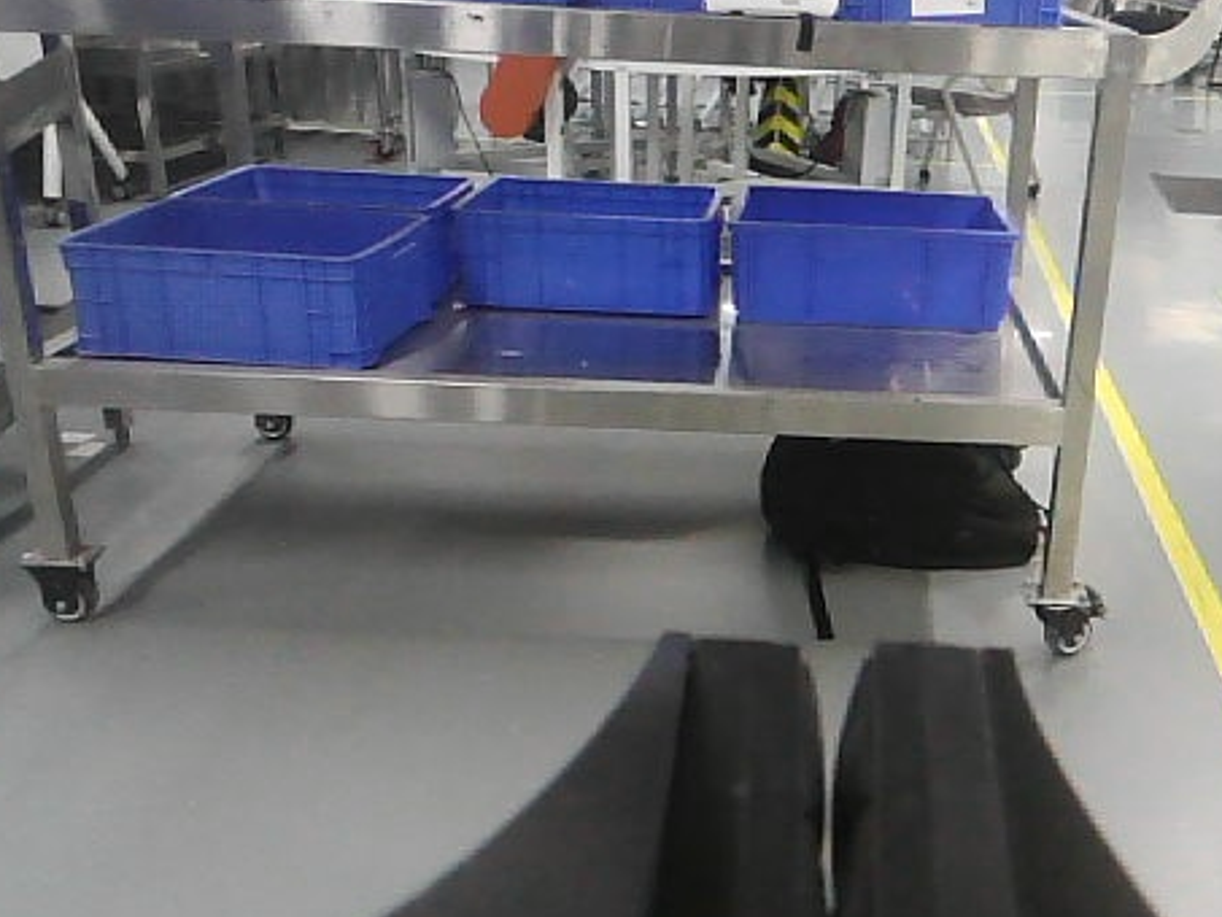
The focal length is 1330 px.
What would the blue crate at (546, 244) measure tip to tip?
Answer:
0.42 m
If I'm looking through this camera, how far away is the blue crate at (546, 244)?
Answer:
2.12 m
